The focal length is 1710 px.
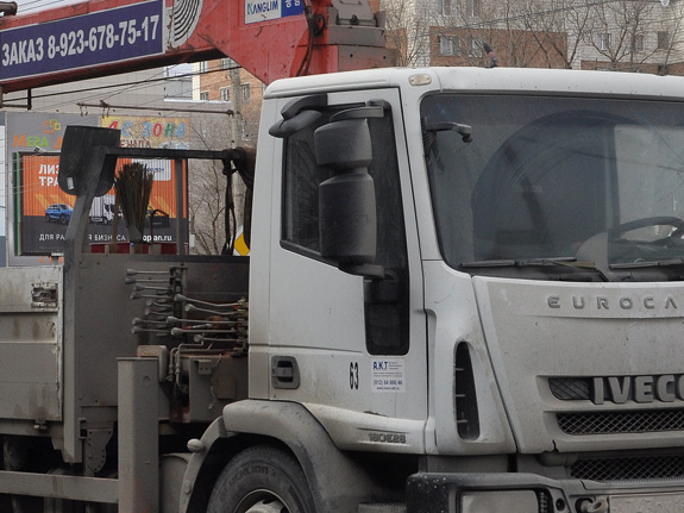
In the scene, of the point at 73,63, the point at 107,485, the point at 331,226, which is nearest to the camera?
the point at 331,226

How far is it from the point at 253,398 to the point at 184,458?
0.51m

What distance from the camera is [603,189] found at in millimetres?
7255

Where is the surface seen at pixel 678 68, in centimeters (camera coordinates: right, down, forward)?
(923, -517, 4796)

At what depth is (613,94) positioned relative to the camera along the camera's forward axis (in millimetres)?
7493

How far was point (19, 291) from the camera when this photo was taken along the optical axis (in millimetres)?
8356

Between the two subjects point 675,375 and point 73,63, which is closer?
point 675,375

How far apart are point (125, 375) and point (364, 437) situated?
1411 millimetres

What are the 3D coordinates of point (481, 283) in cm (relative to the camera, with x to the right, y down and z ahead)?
(55, 11, 683)

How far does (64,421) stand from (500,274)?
7.92ft

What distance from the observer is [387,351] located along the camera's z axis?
23.1 ft

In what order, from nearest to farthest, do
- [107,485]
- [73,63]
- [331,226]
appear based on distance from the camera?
[331,226], [107,485], [73,63]

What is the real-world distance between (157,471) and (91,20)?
3.68 metres

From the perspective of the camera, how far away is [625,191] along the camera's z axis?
7289 millimetres

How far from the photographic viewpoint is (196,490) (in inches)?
306

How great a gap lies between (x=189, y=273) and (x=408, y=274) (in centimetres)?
171

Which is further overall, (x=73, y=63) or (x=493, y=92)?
(x=73, y=63)

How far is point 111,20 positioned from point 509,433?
15.5 feet

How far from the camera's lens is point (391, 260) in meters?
7.03

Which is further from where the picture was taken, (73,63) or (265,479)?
(73,63)

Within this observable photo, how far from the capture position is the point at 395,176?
709cm

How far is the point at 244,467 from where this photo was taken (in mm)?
7555

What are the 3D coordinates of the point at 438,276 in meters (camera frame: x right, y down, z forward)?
(0.38, 0.08, 6.90)
